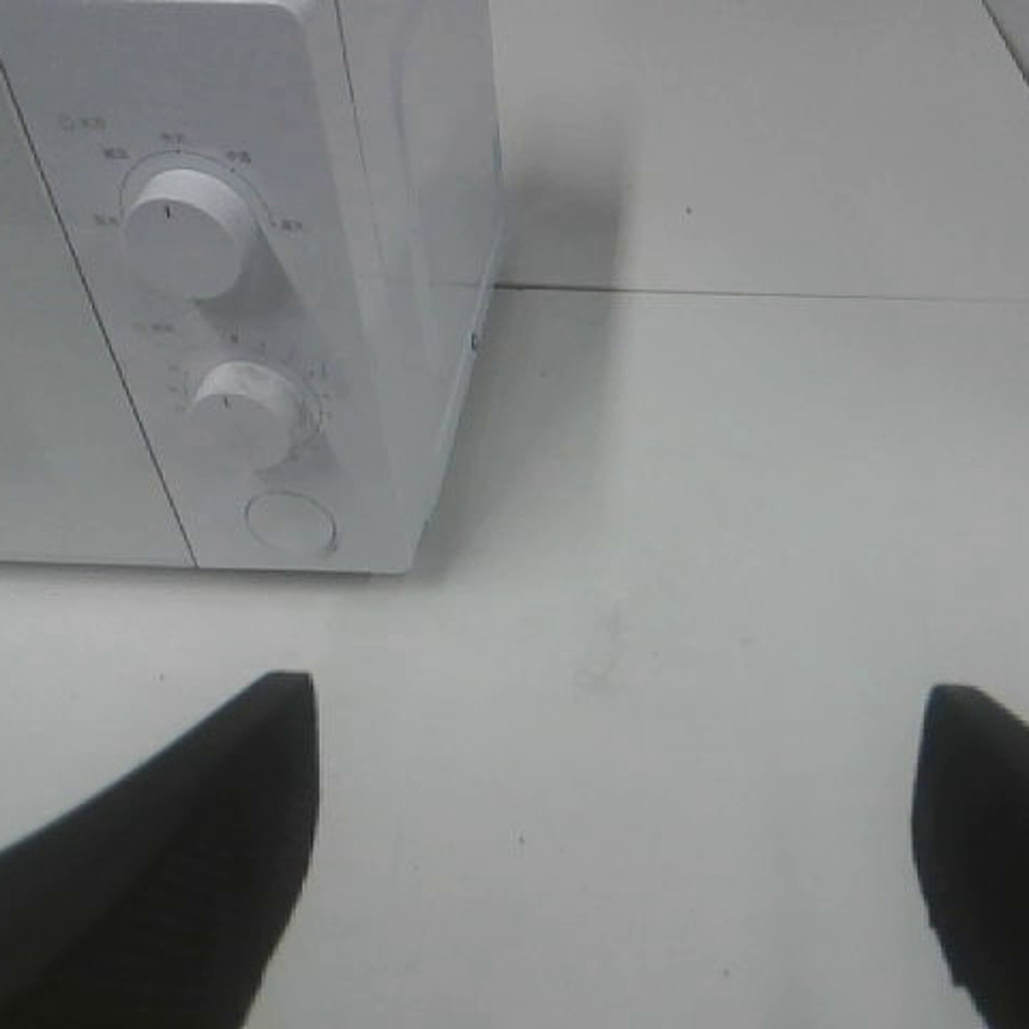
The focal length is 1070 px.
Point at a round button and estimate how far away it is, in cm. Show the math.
Location: (191, 230)
Edges: (160, 290), (216, 178)
Size in the image = √((216 − 160)² + (290 − 178)²) = 125 px
Real size ≈ 4.1 cm
Distance = focal length × real size ÷ size in the image = 1070 × 4.1 ÷ 125 = 35.1 cm
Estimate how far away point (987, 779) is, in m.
0.104
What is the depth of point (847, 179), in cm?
73.7
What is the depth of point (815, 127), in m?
0.794
